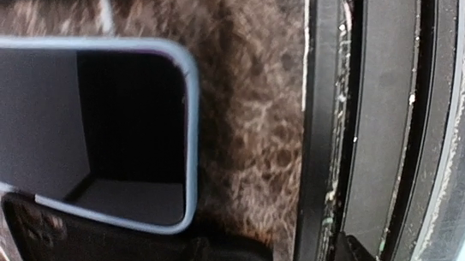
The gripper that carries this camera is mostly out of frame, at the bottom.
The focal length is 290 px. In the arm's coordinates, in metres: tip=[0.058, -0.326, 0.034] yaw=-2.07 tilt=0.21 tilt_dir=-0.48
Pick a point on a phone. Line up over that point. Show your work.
Phone: pixel (99, 111)
Going straight down, the gripper lands at: (273, 215)
Error right in the image: about -0.063 m
Error up in the image: about 0.048 m
Image right, in the arm's axes = (cos(yaw), sin(yaw)) = (cos(-2.07), sin(-2.07)) = (-0.479, -0.878)
Image up, in the arm's axes = (-sin(yaw), cos(yaw)) = (0.878, -0.479)
Move = error right * image right + error up * image up = -0.063 * (-0.479, -0.878) + 0.048 * (0.878, -0.479) = (0.072, 0.032) m
Goal = tip + move = (0.058, -0.326) + (0.072, 0.032) = (0.130, -0.294) m
Length of the move = sqrt(0.072^2 + 0.032^2) = 0.079 m
Lined up before the move (within 0.02 m)? 0.079 >= 0.02, so no
